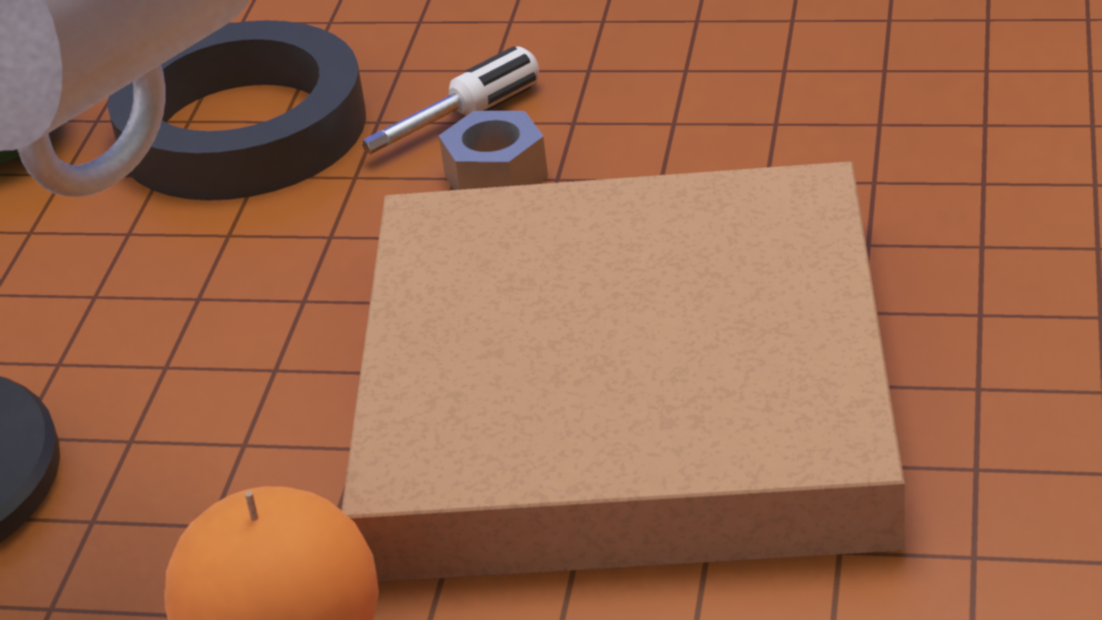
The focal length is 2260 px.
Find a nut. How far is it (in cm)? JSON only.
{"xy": [493, 151], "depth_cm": 92.7}
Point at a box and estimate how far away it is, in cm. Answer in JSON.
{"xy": [624, 378], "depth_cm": 78.3}
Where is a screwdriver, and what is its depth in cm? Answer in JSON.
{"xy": [468, 94], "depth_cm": 97.7}
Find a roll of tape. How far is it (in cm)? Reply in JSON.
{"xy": [260, 145], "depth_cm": 94.3}
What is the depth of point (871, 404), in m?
0.759
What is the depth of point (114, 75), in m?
0.649
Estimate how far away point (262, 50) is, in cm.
101.8
